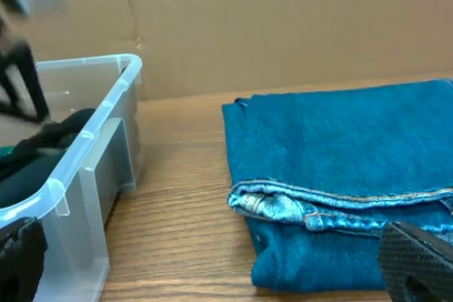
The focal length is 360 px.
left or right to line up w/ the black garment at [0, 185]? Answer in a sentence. To reach the black garment at [0, 185], the hand has to go left.
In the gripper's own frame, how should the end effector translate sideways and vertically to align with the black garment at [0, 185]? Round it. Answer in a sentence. To center the black garment at [0, 185] on the tool axis, the gripper moves 7 inches to the left and 4 inches down.
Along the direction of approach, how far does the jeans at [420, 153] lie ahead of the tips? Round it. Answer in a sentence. The gripper's remaining advance to be level with the jeans at [420, 153] is 8 inches.
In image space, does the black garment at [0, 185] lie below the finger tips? No.
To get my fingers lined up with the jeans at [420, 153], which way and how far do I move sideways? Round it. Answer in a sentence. I need to move sideways to line up with the jeans at [420, 153], and the move is 8 inches to the right.
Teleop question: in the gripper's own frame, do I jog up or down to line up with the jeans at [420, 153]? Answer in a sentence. To aim directly at the jeans at [420, 153], the end effector must shift, in its own frame, down.
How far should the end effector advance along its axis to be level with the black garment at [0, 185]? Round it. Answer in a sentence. The gripper's remaining advance to be level with the black garment at [0, 185] is 6 inches.
